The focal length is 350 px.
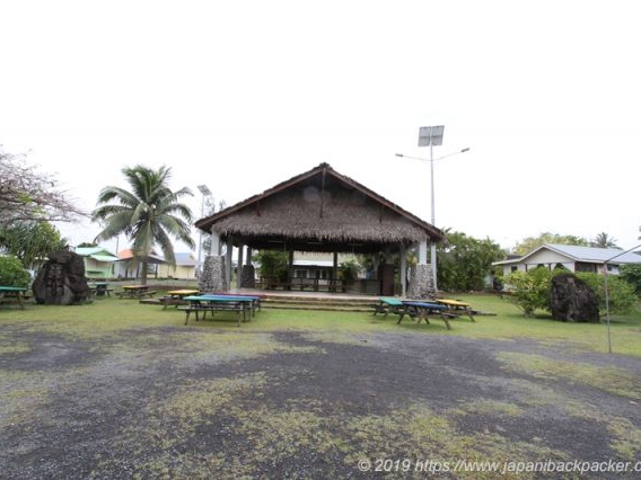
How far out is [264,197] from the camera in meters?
14.0

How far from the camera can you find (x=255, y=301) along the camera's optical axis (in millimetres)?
10254

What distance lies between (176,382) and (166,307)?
8546 millimetres

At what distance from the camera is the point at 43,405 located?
3123 mm

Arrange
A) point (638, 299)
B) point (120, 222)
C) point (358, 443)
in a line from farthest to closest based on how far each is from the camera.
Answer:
point (120, 222), point (638, 299), point (358, 443)

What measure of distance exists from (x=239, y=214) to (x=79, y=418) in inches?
451

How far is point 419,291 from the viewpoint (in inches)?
539

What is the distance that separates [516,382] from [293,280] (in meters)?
14.3

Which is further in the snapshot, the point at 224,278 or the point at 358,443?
the point at 224,278

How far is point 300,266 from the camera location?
2330 centimetres

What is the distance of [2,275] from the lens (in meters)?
10.5

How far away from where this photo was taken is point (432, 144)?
768 inches

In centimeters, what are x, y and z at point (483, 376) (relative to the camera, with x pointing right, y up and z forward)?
(216, -182, 466)

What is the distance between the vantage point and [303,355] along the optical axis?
5412mm

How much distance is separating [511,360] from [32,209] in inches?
555

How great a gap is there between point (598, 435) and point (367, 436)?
1.97 m

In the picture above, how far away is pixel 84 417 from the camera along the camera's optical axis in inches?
114

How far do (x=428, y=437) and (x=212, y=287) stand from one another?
11.6m

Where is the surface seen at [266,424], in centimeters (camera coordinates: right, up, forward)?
(-45, -155, 290)

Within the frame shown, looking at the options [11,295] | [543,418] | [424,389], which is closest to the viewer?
[543,418]

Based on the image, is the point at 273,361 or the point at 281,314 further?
the point at 281,314

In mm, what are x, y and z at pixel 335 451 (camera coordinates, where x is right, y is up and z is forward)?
(108, -1526, 2511)

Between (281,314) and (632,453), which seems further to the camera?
(281,314)
